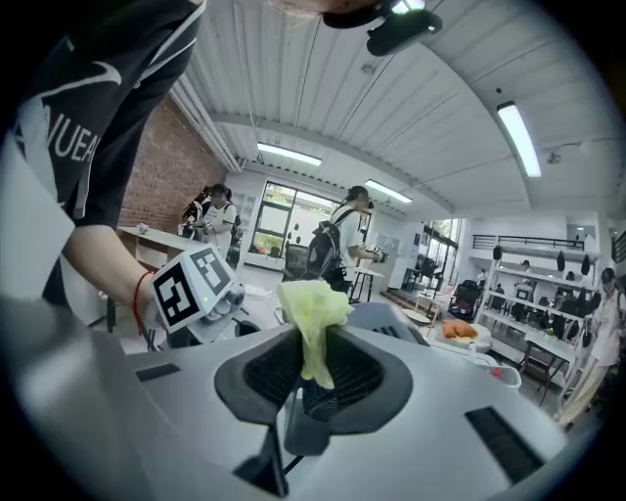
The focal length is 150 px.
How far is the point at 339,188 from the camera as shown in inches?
164.56

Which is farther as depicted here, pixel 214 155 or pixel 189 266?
pixel 214 155

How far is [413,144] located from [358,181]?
1841 millimetres

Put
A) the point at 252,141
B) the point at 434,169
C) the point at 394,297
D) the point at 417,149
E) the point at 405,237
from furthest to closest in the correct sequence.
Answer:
the point at 405,237
the point at 394,297
the point at 252,141
the point at 434,169
the point at 417,149

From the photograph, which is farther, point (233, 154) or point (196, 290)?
point (233, 154)

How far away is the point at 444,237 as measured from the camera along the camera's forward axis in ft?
14.41

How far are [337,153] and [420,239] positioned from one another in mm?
4074

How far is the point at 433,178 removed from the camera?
2274 mm

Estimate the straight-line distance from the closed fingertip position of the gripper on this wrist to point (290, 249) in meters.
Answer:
1.91

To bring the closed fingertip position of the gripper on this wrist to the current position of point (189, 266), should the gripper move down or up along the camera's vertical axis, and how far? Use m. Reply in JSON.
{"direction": "up", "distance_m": 0.038}

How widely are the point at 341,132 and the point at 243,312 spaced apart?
2719 millimetres

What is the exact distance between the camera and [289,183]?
4138mm

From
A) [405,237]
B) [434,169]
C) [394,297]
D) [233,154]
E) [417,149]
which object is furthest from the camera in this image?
[405,237]

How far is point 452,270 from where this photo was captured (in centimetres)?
460.4

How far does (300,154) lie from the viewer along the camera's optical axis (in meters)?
2.32

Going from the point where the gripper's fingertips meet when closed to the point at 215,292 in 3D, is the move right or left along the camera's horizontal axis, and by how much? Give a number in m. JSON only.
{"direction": "left", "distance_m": 0.101}

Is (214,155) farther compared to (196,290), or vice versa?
(214,155)

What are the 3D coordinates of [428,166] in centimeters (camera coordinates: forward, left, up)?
(203.0, -200.7, 150.0)

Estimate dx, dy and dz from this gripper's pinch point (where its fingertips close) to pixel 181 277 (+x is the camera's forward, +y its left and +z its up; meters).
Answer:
(0.004, 0.121, 0.028)

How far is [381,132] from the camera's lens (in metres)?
1.73

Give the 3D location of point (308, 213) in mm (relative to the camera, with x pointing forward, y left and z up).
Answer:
(4404, 219, 1139)

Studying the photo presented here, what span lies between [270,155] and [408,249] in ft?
16.33

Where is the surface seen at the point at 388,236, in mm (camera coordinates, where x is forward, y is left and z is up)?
(4209, -2217, 453)

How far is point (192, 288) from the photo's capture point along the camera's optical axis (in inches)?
4.36

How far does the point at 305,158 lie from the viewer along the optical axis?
2.40 metres

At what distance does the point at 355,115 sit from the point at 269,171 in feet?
9.47

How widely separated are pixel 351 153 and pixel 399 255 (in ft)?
11.67
